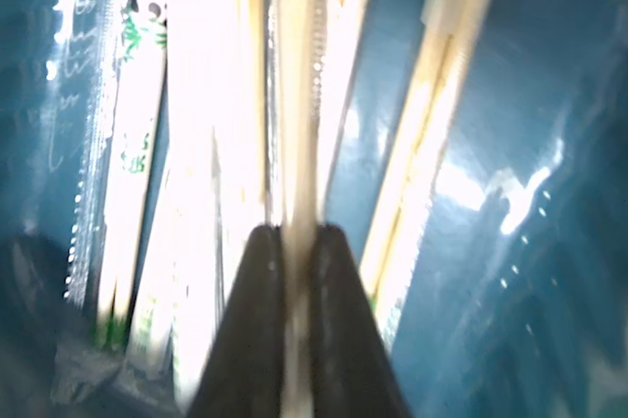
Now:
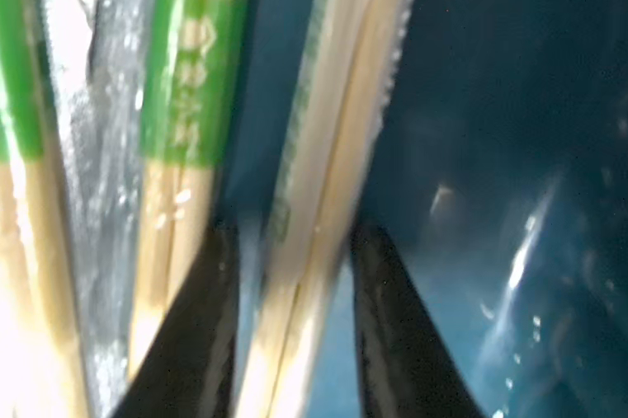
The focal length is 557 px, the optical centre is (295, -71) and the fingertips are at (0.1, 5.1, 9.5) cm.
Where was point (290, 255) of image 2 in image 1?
[445, 12]
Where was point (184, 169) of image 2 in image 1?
out of view
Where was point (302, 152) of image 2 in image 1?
out of view
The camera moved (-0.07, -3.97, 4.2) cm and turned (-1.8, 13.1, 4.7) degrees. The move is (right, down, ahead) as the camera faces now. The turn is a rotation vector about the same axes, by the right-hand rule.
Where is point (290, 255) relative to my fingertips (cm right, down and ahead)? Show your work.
Same point in image 1: (445, 12)
Lens distortion: small
Without the rotation = (445, 12) rotated by (1.8, -13.1, -4.7) degrees = (319, -15)
Disparity in y = -15 - 255 = -270 px
Pixels from centre = -15 - (-71) = 56 px
Depth = (focal length * move down - pixels from centre * move ahead) / disparity = (557 * (-3.97) - 56 * 4.2) / (-270) = (-2211.29 - 235.2) / (-270) = -2446.49 / (-270) = 9.1 cm
Right of the camera ≈ -0.1 cm
Down from the camera ≈ 5.0 cm
Offset = (right, down, depth) - fingertips = (-0.1, 5.0, 9.1) - (0.1, 5.1, 9.5) = (-0.2, -0.1, -0.4) cm
Is that point where the fingertips would close? yes
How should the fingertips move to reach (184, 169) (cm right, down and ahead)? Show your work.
Same point in image 1: out of view, so can't triangulate
Depth ≈ 8.5 cm
Right of the camera ≈ -1.7 cm
Down from the camera ≈ 3.4 cm
Offset = (right, down, depth) - fingertips = (-1.7, 3.4, 8.5) - (0.1, 5.1, 9.5) = (-1.8, -1.7, -1.0) cm
Is that point where the fingertips would close? no
